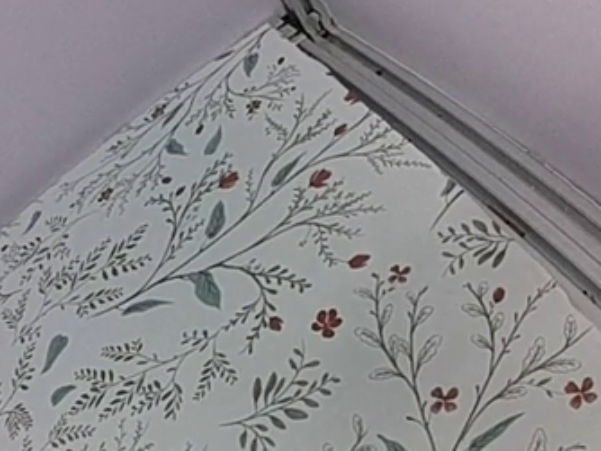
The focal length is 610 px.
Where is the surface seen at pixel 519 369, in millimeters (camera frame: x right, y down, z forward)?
(98, 64, 258)

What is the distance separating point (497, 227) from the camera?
1.010ft

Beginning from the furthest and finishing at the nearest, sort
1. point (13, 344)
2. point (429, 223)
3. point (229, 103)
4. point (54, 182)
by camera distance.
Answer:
point (54, 182)
point (229, 103)
point (13, 344)
point (429, 223)

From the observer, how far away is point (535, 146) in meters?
0.332

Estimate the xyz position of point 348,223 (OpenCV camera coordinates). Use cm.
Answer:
(2.8, -0.1, 35.5)

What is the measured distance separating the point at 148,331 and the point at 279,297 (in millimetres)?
93

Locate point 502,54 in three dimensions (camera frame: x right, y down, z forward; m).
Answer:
(0.107, -0.091, 0.305)

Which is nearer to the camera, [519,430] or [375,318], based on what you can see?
[519,430]

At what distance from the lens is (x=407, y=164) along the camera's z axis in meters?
0.361

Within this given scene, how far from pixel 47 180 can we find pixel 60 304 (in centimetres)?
17.8

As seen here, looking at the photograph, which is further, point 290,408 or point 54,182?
point 54,182

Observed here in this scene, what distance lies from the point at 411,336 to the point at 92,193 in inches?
12.78

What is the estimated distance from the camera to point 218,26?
1.827ft

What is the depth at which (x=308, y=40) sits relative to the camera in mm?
535

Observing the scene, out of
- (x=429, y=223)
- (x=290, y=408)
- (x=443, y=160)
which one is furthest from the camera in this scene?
(x=443, y=160)

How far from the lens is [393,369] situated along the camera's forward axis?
0.939ft

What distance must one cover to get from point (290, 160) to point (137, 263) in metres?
0.128

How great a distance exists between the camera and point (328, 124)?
41.7cm

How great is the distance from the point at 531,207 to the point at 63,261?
34.8 centimetres

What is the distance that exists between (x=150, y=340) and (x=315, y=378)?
0.121m

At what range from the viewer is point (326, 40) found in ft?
1.714

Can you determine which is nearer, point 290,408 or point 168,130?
point 290,408

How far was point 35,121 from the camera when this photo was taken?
0.527 meters
